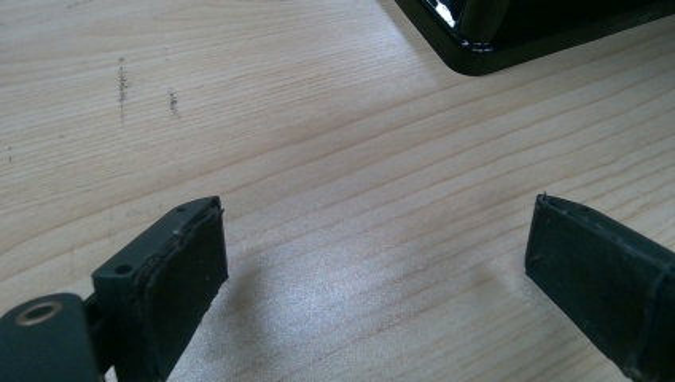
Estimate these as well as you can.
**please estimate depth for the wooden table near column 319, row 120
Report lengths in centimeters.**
14.0

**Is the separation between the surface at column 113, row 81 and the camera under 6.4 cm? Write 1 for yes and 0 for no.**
0

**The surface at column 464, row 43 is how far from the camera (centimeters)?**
14.2

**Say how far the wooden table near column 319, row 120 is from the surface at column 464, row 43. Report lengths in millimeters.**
68

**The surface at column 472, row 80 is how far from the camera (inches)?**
5.8

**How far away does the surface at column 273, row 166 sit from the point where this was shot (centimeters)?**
12.9

